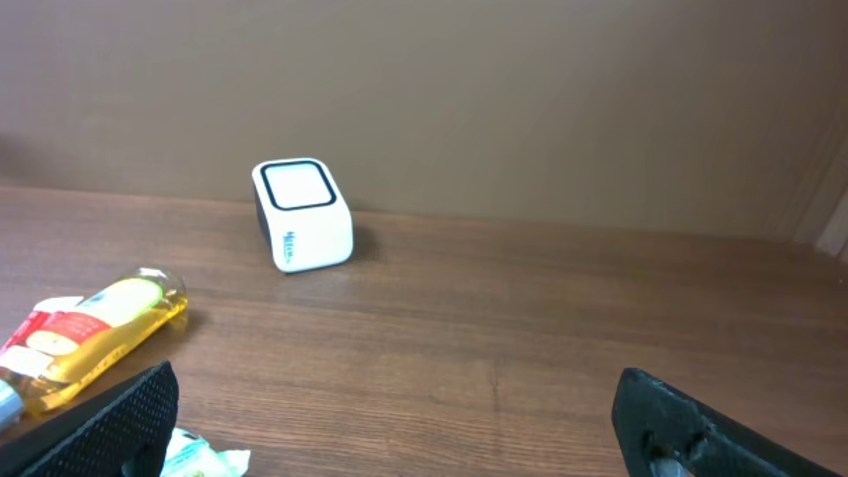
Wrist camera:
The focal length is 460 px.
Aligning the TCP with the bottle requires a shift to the left.
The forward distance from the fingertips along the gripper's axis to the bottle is 159 mm.
